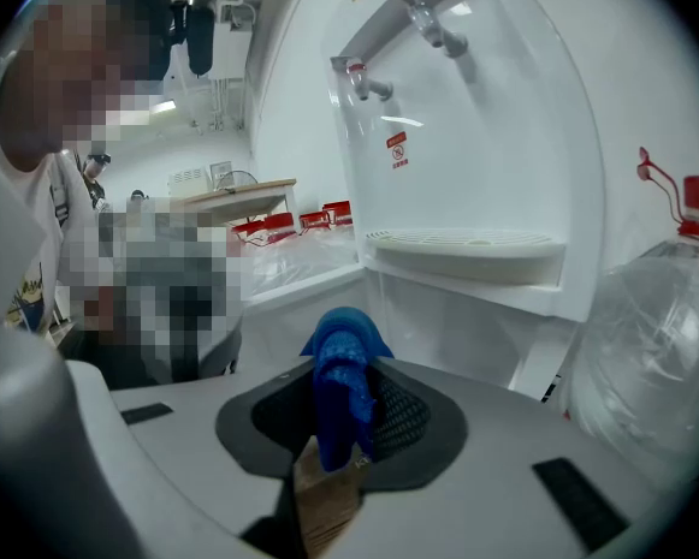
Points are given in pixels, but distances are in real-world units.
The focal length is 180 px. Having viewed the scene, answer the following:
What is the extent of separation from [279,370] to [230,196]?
103.4 cm

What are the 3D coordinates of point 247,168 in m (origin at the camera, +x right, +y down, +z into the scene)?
(-2.204, -2.344, 3.189)

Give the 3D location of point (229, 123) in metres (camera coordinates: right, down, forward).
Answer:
(-2.556, -3.249, 2.619)

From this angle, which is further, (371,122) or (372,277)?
(372,277)

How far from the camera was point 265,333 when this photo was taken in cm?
25.3

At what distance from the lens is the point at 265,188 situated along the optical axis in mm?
886

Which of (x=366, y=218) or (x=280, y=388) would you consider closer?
(x=280, y=388)

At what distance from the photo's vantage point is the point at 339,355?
8.9cm

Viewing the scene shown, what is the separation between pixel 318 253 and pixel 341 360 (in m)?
0.282

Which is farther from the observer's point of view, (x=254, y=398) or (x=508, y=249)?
(x=508, y=249)

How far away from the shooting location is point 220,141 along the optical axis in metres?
2.743

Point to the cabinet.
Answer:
[445, 310]

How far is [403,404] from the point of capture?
0.069 meters

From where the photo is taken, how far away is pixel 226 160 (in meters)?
2.938

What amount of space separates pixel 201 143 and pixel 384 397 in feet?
15.989

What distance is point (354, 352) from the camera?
0.091 meters

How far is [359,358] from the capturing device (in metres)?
0.090

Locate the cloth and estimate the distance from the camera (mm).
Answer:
(342, 381), 83 mm

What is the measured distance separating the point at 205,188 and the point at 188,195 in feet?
0.394
